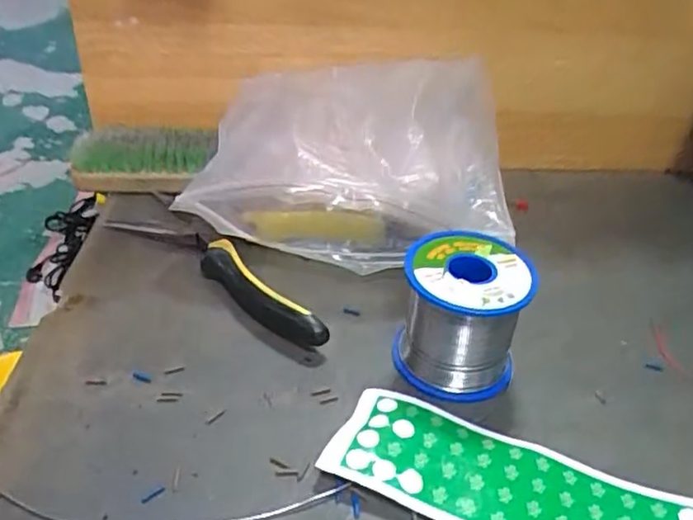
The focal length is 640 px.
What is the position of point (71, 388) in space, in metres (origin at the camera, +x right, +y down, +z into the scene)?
(-0.140, 0.065, 0.325)

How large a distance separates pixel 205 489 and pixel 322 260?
0.562ft

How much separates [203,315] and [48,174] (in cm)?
213.0

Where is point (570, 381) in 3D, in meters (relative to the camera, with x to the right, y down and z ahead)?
(0.123, 0.067, 0.350)

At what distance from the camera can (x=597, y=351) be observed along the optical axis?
14.55 inches

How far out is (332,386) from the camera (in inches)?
13.26

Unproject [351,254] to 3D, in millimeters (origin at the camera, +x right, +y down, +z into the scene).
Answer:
(3, -3, 408)

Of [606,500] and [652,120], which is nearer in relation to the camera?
[606,500]

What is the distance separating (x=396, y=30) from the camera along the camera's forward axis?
48.4 cm

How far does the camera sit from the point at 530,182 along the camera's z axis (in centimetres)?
54.1

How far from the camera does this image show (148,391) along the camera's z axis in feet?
1.072

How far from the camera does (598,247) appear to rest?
45.9 centimetres

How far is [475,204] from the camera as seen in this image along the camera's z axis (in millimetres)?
415

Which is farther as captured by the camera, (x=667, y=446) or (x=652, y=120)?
(x=652, y=120)

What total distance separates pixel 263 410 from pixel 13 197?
78.19 inches

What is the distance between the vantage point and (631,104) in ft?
1.753

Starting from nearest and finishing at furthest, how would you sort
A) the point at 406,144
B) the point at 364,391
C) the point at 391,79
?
1. the point at 364,391
2. the point at 406,144
3. the point at 391,79

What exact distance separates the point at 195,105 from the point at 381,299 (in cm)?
23.9

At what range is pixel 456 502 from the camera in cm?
27.8

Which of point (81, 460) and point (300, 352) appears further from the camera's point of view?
point (300, 352)

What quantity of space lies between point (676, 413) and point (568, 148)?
0.936ft

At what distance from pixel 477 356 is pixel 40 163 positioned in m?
2.335

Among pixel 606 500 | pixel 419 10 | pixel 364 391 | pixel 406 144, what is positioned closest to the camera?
pixel 606 500
